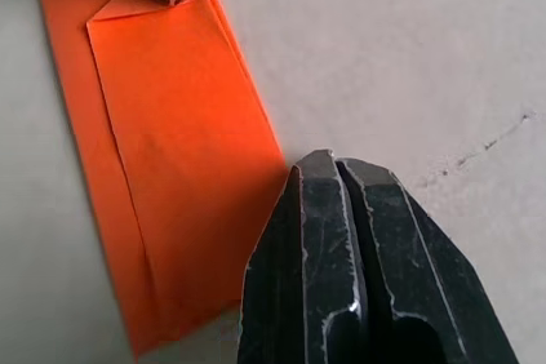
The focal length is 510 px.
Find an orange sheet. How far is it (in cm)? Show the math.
Position in the image: (181, 158)
Edges: (77, 137), (255, 89)
Size in pixels = sqrt((255 - 77)^2 + (137 - 89)^2) = 184 px
True size: about 4.1 cm
Distance = focal length * true size / size in pixels = 510 * 4.1 / 184 = 11.4 cm
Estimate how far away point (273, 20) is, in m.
0.13
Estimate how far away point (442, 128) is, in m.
0.11
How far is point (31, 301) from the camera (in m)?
0.10
